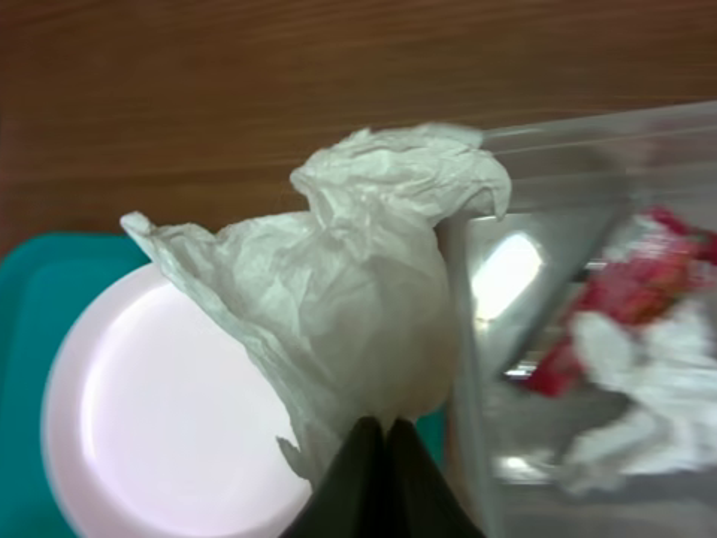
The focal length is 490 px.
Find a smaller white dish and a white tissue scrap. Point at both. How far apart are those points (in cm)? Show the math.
Smaller white dish: pixel (166, 420), depth ≈ 29.5 cm
White tissue scrap: pixel (713, 413), depth ≈ 23.7 cm
Gap across the image ≈ 29.6 cm
Depth gap = 29.5 − 23.7 = 5.8 cm
Straight-line distance = √(gap across the image² + depth gap²) = √(29.6² + 5.8²) = 30.2 cm
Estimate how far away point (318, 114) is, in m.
0.326
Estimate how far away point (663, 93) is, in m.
0.301
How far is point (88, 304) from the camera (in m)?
0.319
